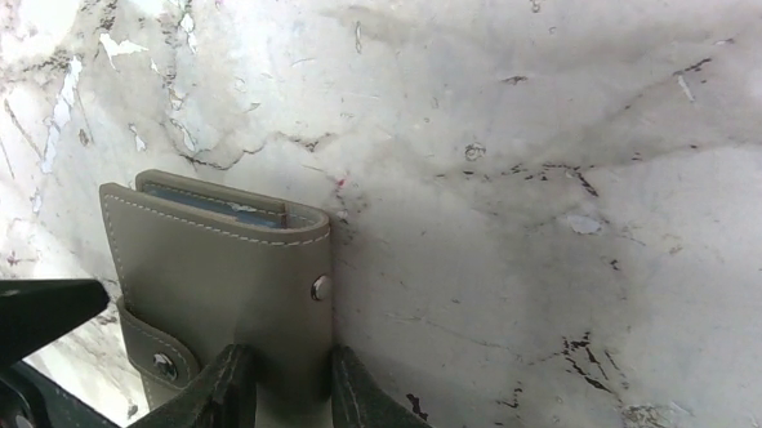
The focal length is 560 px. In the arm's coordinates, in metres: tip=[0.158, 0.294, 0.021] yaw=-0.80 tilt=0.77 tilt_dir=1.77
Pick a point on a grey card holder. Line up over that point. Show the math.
Grey card holder: pixel (219, 248)
Where the gripper would land: (293, 357)
Offset right in the picture ~ -0.013 m
Offset up in the picture ~ 0.032 m
Picture right, in the arm's axes = (cos(yaw), sin(yaw)) = (cos(-0.80), sin(-0.80)) = (0.697, -0.717)
Picture up, in the arm's axes = (-sin(yaw), cos(yaw)) = (0.717, 0.697)
Move = offset right * picture right + offset up * picture up = -0.013 * (0.697, -0.717) + 0.032 * (0.717, 0.697) = (0.014, 0.032) m
New position = tip + move = (0.158, 0.294) + (0.014, 0.032) = (0.172, 0.326) m
Length of the move = sqrt(0.014**2 + 0.032**2) = 0.035 m
Lined up to begin with (within 0.02 m)? 0.035 >= 0.02, so no
